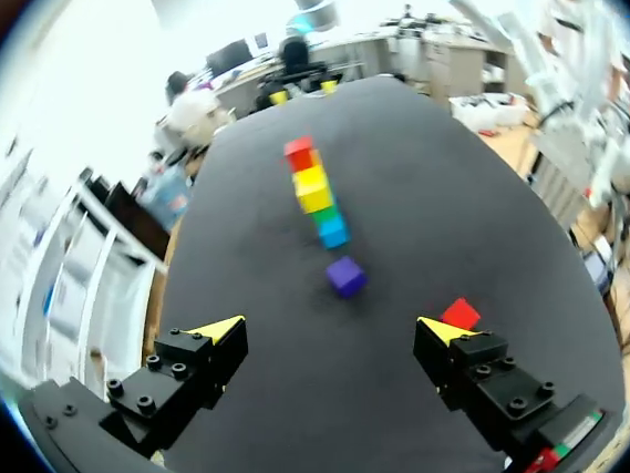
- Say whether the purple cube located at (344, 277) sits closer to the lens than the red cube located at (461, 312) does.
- no
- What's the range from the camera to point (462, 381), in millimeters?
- 54 millimeters
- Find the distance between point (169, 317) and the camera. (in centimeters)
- 32.6 centimeters
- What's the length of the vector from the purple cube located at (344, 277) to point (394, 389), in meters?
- 0.134 meters
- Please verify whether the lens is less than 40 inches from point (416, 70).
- no
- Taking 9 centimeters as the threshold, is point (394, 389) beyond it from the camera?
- yes
